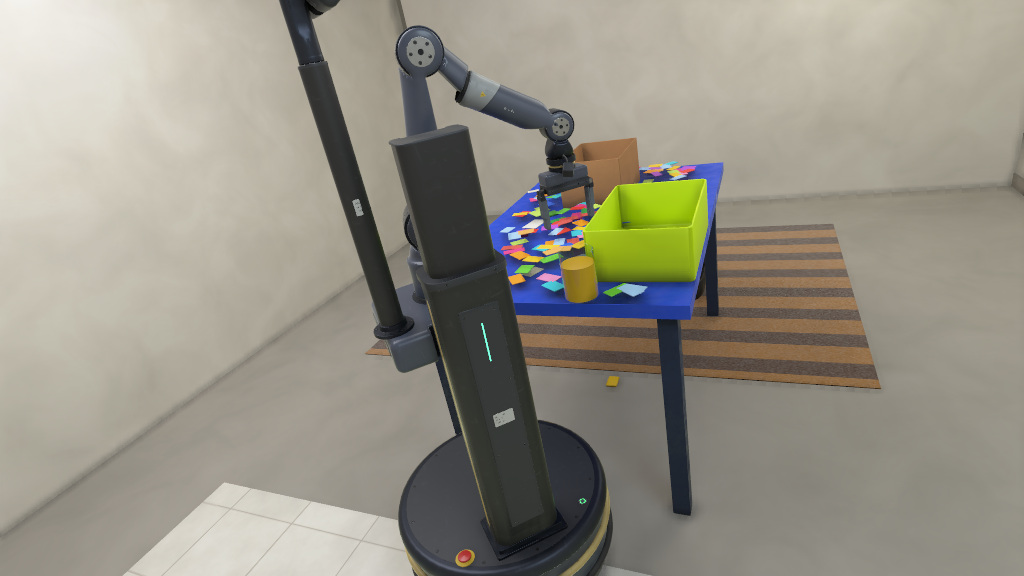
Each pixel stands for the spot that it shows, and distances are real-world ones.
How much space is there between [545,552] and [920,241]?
2778 mm

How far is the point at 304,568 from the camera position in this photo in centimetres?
170.3

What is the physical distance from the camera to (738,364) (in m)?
2.234

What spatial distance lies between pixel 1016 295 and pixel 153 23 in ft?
13.373

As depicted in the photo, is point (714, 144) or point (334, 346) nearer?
point (334, 346)

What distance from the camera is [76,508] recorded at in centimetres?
218.8

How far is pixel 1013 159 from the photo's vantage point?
10.805 feet

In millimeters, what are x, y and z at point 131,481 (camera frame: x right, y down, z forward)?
(-1578, 803, 2282)

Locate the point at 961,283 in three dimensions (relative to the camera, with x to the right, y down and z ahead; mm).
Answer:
(2027, -20, 2482)

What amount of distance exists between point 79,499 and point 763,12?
4375mm

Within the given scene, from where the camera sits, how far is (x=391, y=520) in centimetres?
181.6

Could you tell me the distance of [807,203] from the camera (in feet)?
12.154

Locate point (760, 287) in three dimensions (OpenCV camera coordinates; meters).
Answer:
(1.253, -0.003, 2.774)

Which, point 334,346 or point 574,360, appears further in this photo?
point 334,346

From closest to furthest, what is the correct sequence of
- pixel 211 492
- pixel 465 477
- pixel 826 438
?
pixel 465 477 → pixel 826 438 → pixel 211 492

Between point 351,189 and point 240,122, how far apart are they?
248.1cm

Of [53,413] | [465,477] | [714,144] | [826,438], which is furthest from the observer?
[714,144]

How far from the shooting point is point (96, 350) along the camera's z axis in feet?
7.941

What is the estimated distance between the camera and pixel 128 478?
2305 mm

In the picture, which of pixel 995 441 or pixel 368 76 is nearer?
pixel 995 441

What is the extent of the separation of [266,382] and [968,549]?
111.10 inches

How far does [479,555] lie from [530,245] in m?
0.963

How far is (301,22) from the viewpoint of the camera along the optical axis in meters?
0.938
